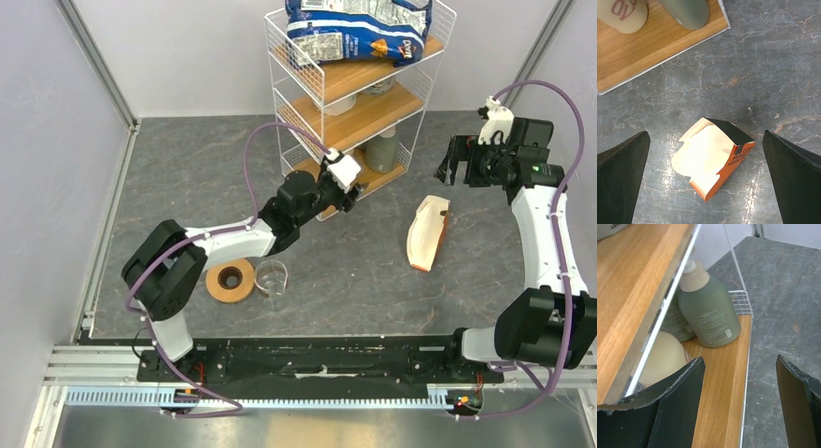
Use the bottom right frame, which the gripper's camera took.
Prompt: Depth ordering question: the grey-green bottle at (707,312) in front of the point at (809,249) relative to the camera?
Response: yes

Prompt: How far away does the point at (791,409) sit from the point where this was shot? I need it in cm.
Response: I'd estimate 9.8 cm.

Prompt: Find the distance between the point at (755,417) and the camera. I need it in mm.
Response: Somewhere near 311 mm.

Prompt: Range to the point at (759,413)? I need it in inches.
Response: It's 12.2 in away.

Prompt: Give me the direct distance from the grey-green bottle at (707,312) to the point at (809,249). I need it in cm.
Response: That's roughly 38.9 cm.

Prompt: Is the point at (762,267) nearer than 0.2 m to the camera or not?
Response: no

